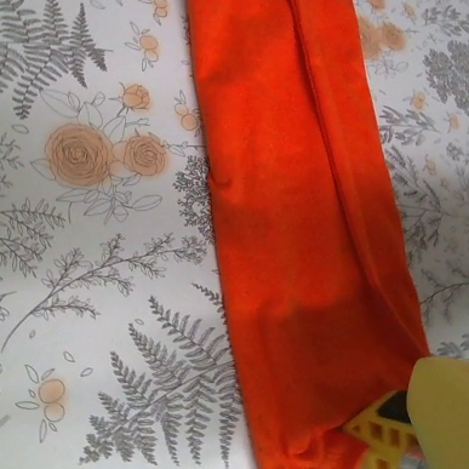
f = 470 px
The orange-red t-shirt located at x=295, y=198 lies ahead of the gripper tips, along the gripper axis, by twenty-three centimetres.
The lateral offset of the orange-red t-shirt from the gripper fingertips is nine centimetres to the right.
